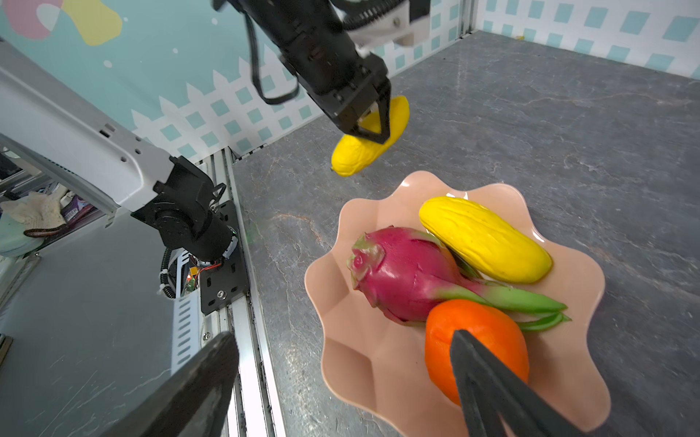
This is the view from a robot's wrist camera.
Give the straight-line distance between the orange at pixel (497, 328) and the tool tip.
13.2 cm.
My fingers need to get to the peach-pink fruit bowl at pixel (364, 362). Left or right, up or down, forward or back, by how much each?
Right: 2.1 cm, down: 13.8 cm, forward: 8.3 cm.
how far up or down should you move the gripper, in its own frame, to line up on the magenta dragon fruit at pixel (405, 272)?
Down: 5.8 cm.
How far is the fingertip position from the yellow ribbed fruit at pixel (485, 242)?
18.9 cm.
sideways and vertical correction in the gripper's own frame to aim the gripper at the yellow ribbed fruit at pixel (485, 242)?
Right: 13.4 cm, down: 4.2 cm.
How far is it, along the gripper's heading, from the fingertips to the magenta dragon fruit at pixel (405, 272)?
10.7 cm.
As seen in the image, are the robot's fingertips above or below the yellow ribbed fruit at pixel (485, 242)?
Below.
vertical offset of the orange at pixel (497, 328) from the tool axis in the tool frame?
Down: 5.7 cm.
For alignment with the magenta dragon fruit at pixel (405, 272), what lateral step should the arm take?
Right: 5.7 cm.
